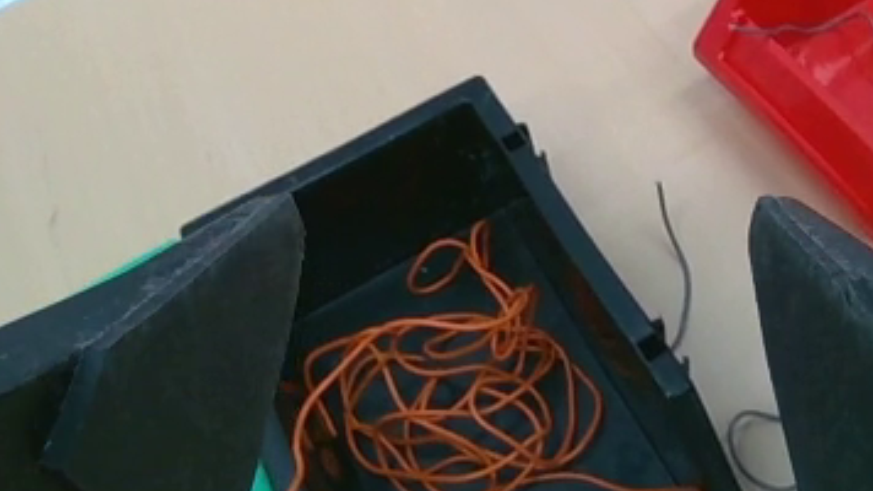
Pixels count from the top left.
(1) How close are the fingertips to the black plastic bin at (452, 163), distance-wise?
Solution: 215 mm
